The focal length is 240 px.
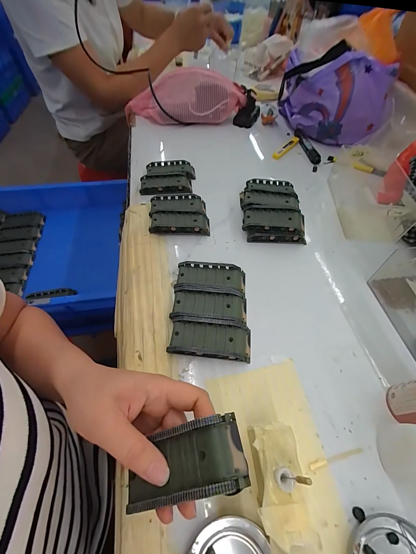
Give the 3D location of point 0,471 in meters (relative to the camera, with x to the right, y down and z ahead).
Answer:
(-0.132, 0.123, 0.153)

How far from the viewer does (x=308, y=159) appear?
0.548m

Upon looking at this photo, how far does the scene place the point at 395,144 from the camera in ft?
1.641

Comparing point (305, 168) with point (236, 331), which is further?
point (305, 168)

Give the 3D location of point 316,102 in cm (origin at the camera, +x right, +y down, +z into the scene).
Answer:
(25.4, -40.9, 56.7)

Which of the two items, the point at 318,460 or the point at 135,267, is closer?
the point at 318,460

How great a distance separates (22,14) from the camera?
50.9 centimetres

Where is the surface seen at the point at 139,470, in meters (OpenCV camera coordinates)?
(-0.048, 0.136, 0.170)

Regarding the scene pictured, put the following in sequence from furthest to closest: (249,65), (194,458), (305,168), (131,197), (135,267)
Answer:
(249,65), (305,168), (131,197), (135,267), (194,458)

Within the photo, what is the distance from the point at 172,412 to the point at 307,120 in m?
0.683

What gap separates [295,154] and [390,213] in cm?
28.9

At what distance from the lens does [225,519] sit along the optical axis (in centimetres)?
20.9

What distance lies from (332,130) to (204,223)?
41.1 centimetres

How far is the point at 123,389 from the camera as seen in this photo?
195mm

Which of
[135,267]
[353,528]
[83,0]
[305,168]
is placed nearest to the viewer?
[353,528]

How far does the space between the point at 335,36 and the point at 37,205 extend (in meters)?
0.845

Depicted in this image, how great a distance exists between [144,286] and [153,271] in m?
0.029

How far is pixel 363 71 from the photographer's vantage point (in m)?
0.489

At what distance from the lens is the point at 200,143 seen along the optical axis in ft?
2.280

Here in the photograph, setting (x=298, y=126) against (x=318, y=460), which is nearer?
(x=318, y=460)

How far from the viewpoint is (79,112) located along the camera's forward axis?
0.817m

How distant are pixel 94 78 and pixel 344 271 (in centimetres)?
80.1

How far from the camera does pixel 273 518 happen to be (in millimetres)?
187
